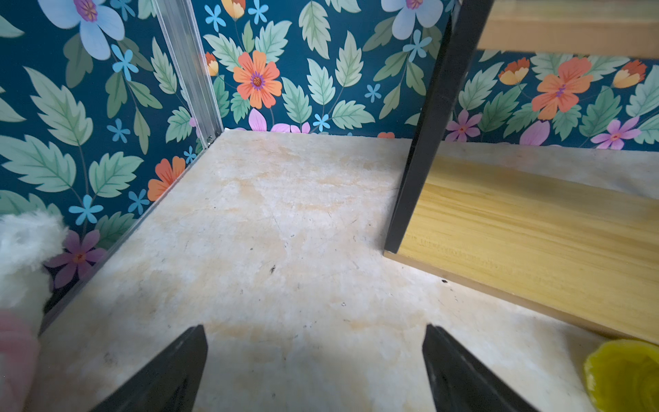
(1) Estimate the distance from the camera to the spot at x=278, y=300.
A. 20 centimetres
B. 12 centimetres
Solution: A. 20 centimetres
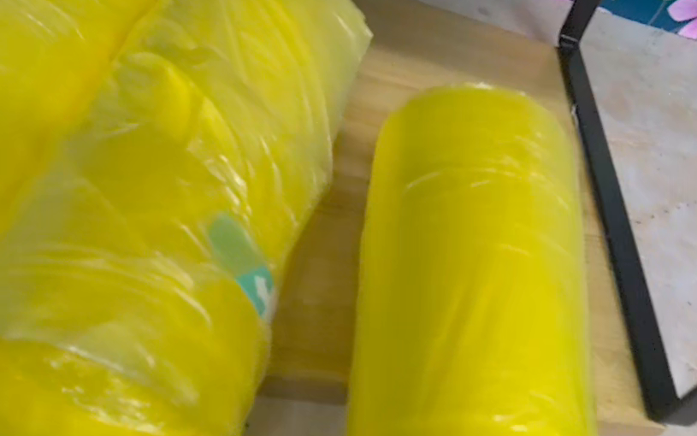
(2) Estimate the distance from the camera to the spot at x=67, y=259.
A. 18 centimetres
B. 51 centimetres
C. 30 centimetres
D. 11 centimetres
Solution: D. 11 centimetres
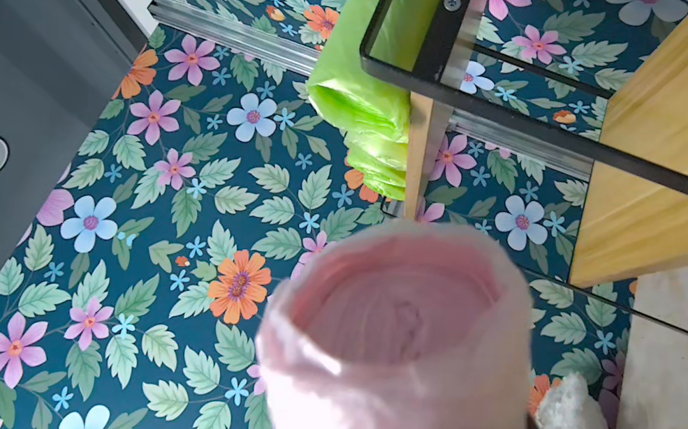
(3) Estimate the distance from the camera to the spot at x=660, y=419.
A. 108 centimetres
B. 52 centimetres
C. 225 centimetres
Solution: B. 52 centimetres
